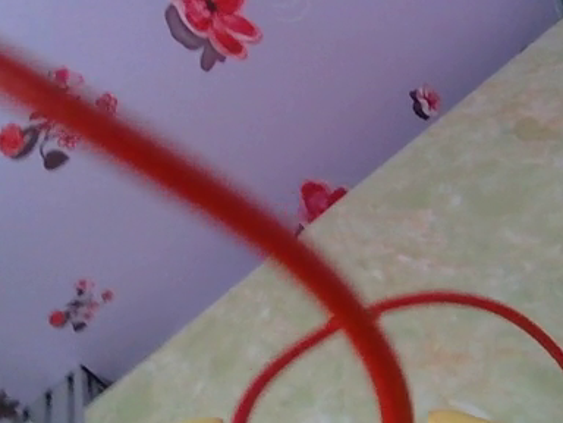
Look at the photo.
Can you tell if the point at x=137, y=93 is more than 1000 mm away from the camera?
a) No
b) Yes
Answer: a)
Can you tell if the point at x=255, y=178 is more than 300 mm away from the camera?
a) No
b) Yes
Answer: b)
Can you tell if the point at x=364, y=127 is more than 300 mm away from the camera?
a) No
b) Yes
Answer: b)
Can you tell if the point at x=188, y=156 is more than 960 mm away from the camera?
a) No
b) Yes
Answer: a)
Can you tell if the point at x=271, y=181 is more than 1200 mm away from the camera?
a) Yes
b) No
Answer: b)
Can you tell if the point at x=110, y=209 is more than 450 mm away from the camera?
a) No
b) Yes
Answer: b)
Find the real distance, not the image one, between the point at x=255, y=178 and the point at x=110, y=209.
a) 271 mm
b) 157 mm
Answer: b)
